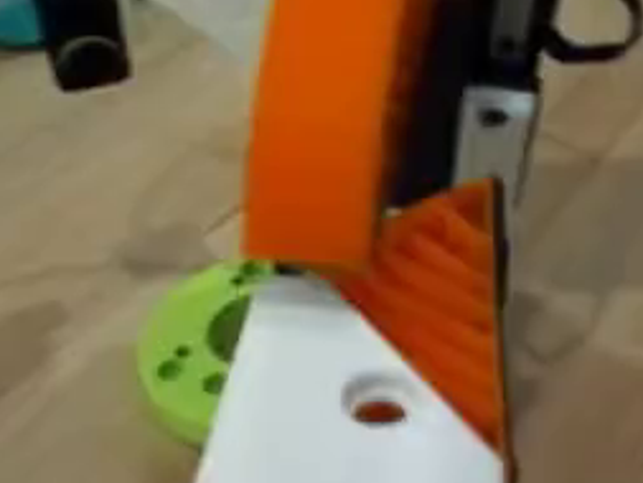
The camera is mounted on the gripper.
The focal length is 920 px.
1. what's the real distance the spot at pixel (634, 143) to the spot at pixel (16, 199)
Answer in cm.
about 31.3 cm
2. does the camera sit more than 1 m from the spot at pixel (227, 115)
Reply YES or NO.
NO
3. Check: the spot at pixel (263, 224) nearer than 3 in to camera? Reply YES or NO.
NO
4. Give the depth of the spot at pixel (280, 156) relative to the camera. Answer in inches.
about 4.8 in
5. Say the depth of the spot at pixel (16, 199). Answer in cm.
about 48.9 cm
